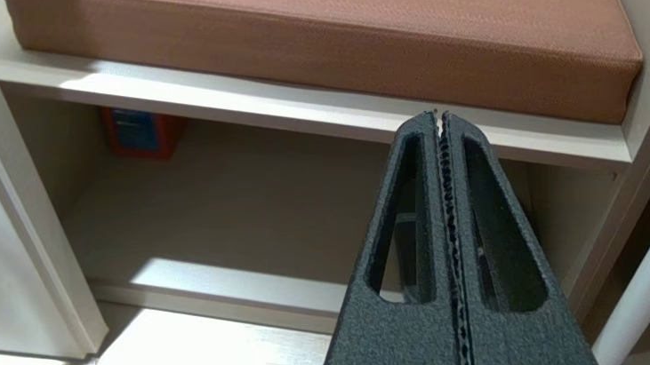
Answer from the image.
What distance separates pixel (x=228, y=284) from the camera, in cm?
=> 89.4 cm
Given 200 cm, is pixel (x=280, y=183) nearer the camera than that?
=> yep
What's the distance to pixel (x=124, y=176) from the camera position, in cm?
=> 104.3 cm
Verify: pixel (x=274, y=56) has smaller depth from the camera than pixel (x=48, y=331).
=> yep
